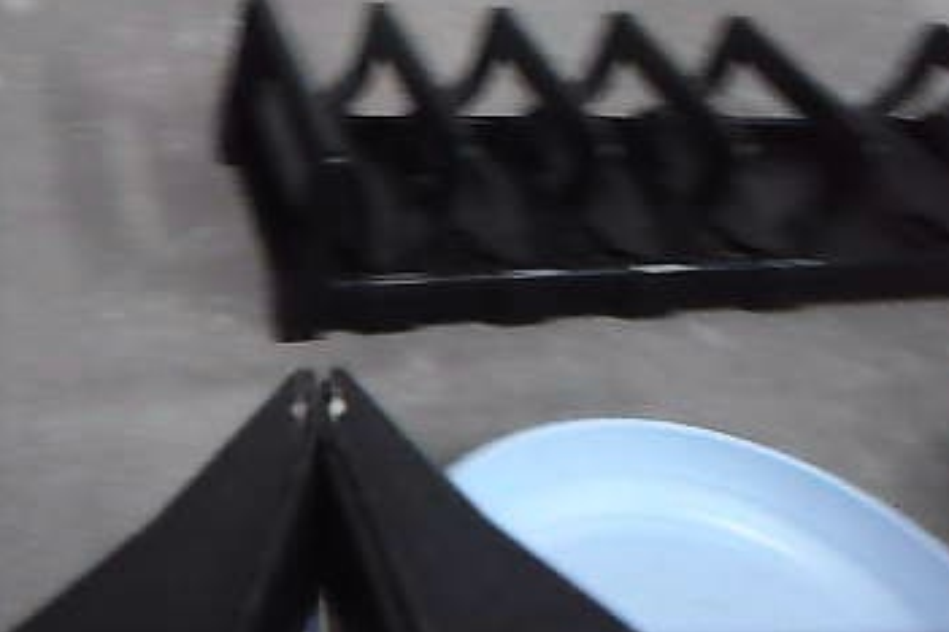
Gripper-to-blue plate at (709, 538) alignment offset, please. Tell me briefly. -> 12.1 cm to the right and 17.1 cm down.
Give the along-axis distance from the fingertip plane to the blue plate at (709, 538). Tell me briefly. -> 20.1 cm forward.
